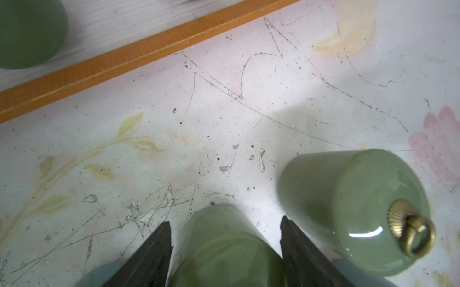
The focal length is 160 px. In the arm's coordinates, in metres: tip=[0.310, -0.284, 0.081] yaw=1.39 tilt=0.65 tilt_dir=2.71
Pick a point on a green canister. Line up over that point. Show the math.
Green canister: pixel (223, 248)
Going straight down, the gripper lands at: (226, 230)
Gap right in the picture ≈ -0.003 m
Gap up in the picture ≈ -0.005 m
Picture right, in the arm's axes = (cos(yaw), sin(yaw)) = (cos(1.39), sin(1.39)) = (0.180, 0.984)
Picture up, in the arm's axes = (-sin(yaw), cos(yaw)) = (-0.984, 0.180)
Move = gap right × picture right + gap up × picture up = -0.003 × (0.180, 0.984) + (-0.005) × (-0.984, 0.180) = (0.004, -0.004) m
Target = tip + move = (0.310, -0.284) + (0.004, -0.004) = (0.314, -0.288) m
Distance to move = √(0.004² + (-0.004)²) = 0.006 m
Lined up before the move (within 0.02 m)? 0.006 < 0.02, so yes
